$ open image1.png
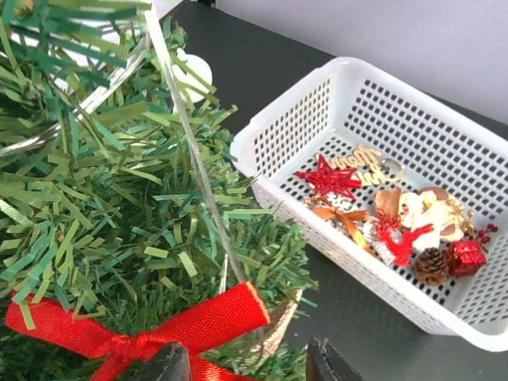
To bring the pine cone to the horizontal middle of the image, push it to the left.
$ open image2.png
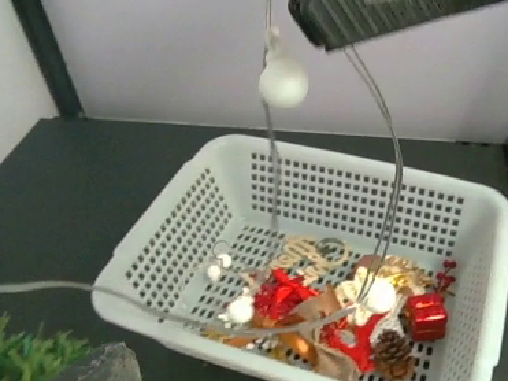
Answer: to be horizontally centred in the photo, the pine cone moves left.
